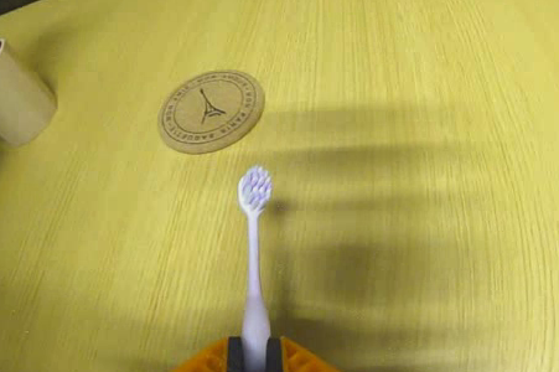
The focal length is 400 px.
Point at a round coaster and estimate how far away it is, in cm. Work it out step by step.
Position in the image: (212, 109)
Edges: (161, 136), (259, 87)
Span in the image = sqrt((259 - 161)**2 + (136 - 87)**2) = 110 px
Physical span ~ 9.3 cm
Distance = focal length * physical span / span in the image = 400 * 9.3 / 110 = 33.8 cm
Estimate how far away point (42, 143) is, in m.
0.373
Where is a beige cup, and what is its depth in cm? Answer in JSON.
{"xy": [3, 94], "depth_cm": 32.9}
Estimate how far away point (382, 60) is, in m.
0.311
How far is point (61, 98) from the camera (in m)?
0.411
